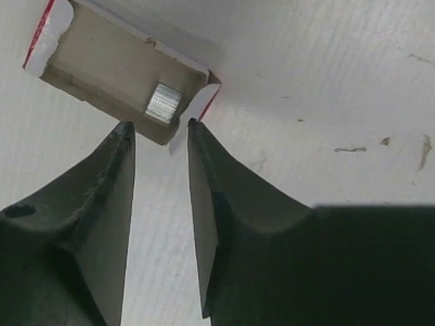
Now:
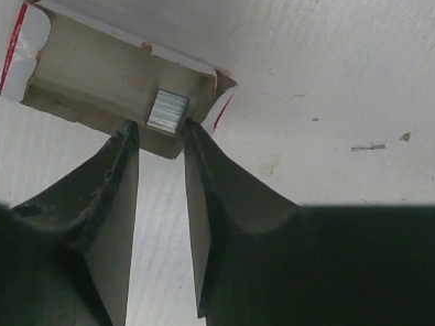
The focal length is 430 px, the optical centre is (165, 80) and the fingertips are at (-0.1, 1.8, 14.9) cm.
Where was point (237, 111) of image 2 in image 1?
[229, 108]
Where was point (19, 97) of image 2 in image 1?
[39, 72]
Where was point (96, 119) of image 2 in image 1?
[102, 101]
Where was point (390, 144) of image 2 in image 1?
[371, 148]
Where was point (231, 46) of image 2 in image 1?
[225, 49]
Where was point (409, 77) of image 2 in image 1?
[386, 85]
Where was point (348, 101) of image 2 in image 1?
[330, 105]
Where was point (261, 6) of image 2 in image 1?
[252, 14]
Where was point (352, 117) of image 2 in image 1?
[335, 120]
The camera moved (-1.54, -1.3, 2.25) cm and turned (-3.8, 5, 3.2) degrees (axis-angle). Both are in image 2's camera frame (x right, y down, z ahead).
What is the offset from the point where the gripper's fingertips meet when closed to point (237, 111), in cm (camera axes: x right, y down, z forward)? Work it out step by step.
Match in image 1: (229, 108)
Lens distortion: small
Corrected for the turn = (229, 108) rotated by (3.8, -5, -3.2) degrees = (192, 77)
Disparity in x = 192 − 237 = -45 px
Pixels from centre = 192 − 165 = 27 px
Depth = (focal length × move right − pixels from centre × move ahead) ÷ disparity = (430 × (-1.54) − 27 × 2.25) ÷ (-45) = (-662.2 − 60.75) ÷ (-45) = -722.95 ÷ (-45) = 16.1 cm
Right of the camera = (x − centre x) × depth ÷ focal length = (237 − 165) × 16.1 ÷ 430 = 2.7 cm
Down from the camera = (y − centre y) × depth ÷ focal length = (111 − 80) × 16.1 ÷ 430 = 1.2 cm
From the fingertips = (right, down, depth) − fingertips = (2.7, 1.2, 16.1) − (-0.1, 1.8, 14.9) = (2.8, -0.6, 1.2) cm
Would closing now pinch that exact spot? maybe
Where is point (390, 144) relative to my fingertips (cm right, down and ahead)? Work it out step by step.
Match in image 1: (371, 148)
Lens distortion: small
Corrected for the turn = (371, 148) rotated by (3.8, -5, -3.2) degrees = (328, 107)
Disparity in x = 328 − 390 = -62 px
Pixels from centre = 328 − 165 = 163 px
Depth = (focal length × move right − pixels from centre × move ahead) ÷ disparity = (430 × (-1.54) − 163 × 2.25) ÷ (-62) = (-662.2 − 366.75) ÷ (-62) = -1028.95 ÷ (-62) = 16.6 cm
Right of the camera = (x − centre x) × depth ÷ focal length = (390 − 165) × 16.6 ÷ 430 = 8.7 cm
Down from the camera = (y − centre y) × depth ÷ focal length = (144 − 80) × 16.6 ÷ 430 = 2.5 cm
From the fingertips = (right, down, depth) − fingertips = (8.7, 2.5, 16.6) − (-0.1, 1.8, 14.9) = (8.8, 0.7, 1.7) cm
Would closing now pinch that exact spot? no
